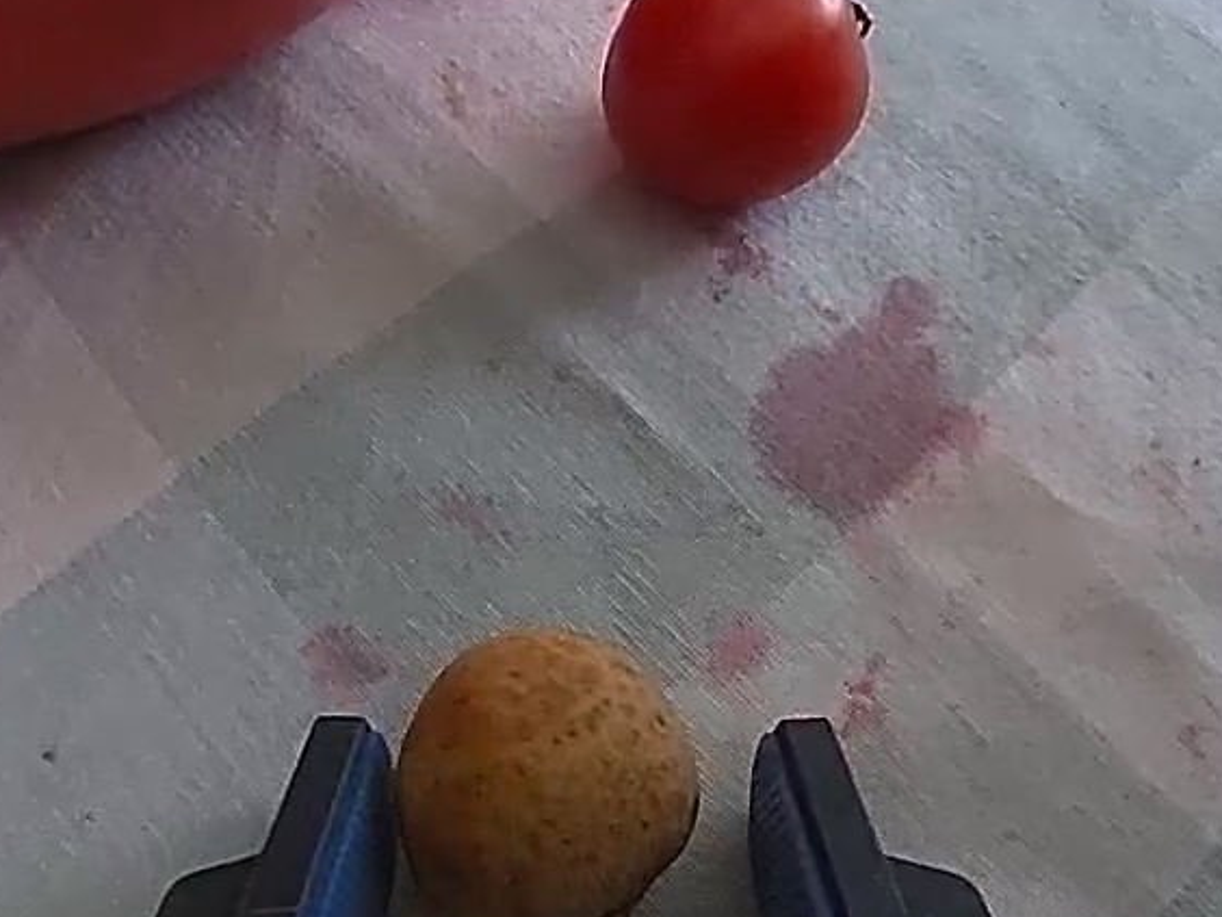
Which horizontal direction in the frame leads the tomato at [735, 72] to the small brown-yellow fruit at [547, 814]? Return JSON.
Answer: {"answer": "left"}
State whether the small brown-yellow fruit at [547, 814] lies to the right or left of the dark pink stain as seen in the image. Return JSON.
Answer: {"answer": "left"}
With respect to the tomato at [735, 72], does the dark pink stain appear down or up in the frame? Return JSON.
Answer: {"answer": "down"}
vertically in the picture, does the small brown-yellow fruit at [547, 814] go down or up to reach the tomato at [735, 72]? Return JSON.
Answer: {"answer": "up"}
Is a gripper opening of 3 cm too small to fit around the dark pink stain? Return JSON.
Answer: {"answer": false}
